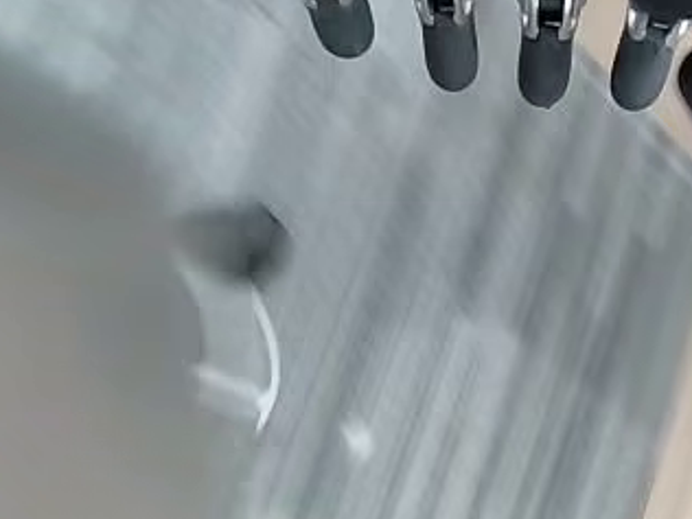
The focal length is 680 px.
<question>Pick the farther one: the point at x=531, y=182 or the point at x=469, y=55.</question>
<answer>the point at x=531, y=182</answer>
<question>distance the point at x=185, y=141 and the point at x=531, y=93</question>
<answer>~47.1 cm</answer>
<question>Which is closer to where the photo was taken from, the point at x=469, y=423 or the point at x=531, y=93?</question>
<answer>the point at x=531, y=93</answer>
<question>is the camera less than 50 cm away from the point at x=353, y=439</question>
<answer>no</answer>
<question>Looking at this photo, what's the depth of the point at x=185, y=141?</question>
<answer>~61.5 cm</answer>
